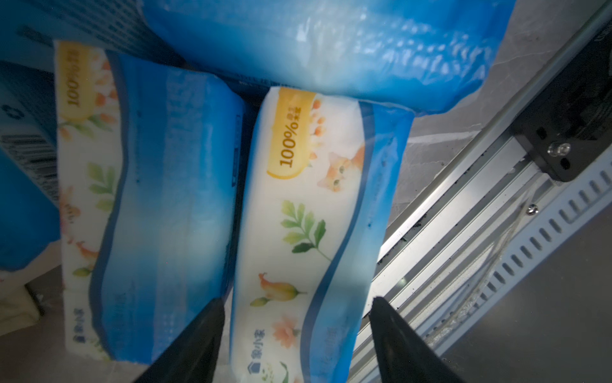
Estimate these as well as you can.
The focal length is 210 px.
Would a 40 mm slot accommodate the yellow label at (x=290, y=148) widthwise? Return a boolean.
True

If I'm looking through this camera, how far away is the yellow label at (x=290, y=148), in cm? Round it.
That's 9 cm.

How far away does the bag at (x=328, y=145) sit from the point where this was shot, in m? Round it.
It's roughly 0.09 m from the lens.

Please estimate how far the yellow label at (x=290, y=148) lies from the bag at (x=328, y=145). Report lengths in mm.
Roughly 15 mm in a straight line.

